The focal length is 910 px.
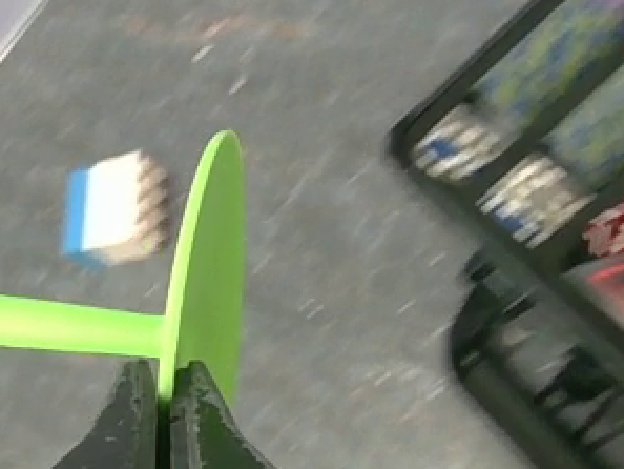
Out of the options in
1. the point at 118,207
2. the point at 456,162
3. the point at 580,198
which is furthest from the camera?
the point at 118,207

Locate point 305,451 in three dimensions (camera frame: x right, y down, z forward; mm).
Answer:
(-5, 124, 522)

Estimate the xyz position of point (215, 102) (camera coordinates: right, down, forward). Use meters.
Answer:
(-0.071, -0.094, 0.650)

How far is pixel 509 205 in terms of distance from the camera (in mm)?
468

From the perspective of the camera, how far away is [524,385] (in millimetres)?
473

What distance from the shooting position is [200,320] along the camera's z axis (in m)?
0.154

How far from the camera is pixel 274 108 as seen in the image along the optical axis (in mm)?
628

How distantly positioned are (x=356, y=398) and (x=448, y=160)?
0.468 ft

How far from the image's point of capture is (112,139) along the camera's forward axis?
67.6 centimetres

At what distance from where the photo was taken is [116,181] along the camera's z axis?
2.019ft

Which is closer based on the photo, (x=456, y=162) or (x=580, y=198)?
(x=580, y=198)

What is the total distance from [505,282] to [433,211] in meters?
0.057

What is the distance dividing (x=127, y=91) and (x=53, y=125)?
7.0 centimetres

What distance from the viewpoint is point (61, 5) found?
0.760 m

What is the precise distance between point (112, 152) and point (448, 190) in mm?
288

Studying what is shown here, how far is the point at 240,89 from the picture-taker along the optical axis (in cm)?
64.7

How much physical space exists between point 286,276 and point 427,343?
10.1cm

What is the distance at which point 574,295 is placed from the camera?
44.7cm

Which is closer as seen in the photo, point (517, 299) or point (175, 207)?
point (517, 299)

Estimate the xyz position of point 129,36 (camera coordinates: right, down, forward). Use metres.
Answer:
(-0.145, -0.156, 0.712)

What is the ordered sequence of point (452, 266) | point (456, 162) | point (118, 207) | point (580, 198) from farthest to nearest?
point (118, 207) > point (452, 266) > point (456, 162) > point (580, 198)

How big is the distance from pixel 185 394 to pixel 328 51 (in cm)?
52.5
